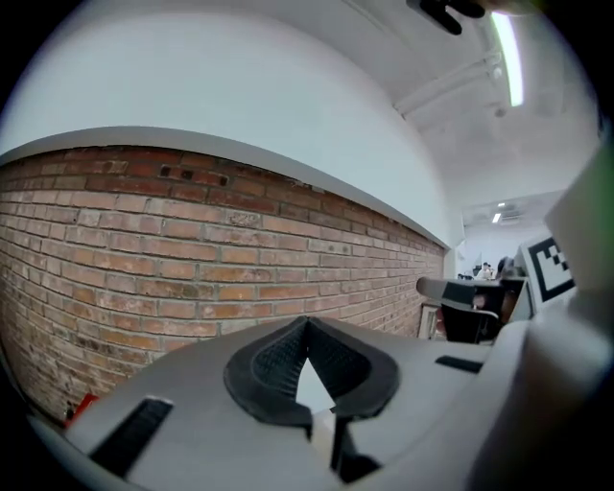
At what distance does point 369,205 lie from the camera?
68.6 centimetres

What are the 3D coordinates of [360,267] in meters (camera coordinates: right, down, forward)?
(0.277, 0.105, 0.716)

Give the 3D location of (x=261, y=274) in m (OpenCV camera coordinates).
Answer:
(-0.148, 0.093, 0.466)

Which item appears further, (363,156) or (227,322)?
(363,156)

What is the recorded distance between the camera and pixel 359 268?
2.339 feet

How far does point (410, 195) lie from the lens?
2.761ft

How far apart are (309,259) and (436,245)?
2078mm

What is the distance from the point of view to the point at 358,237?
72.4cm

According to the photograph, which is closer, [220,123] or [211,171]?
[220,123]

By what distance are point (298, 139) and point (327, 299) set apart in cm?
61.4

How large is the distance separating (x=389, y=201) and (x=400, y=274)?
0.60m

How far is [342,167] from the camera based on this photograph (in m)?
0.49

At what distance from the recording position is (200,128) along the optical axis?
10.10 inches

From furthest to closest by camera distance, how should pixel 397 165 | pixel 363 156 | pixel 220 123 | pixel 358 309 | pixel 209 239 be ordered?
pixel 397 165 → pixel 358 309 → pixel 363 156 → pixel 209 239 → pixel 220 123

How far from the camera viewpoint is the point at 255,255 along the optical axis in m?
0.46

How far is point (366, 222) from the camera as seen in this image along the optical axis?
0.76 meters

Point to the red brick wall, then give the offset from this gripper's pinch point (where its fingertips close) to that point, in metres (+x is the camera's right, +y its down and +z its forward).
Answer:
(192, 258), offset (-0.341, -0.019, 0.252)

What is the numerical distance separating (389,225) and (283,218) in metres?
0.74
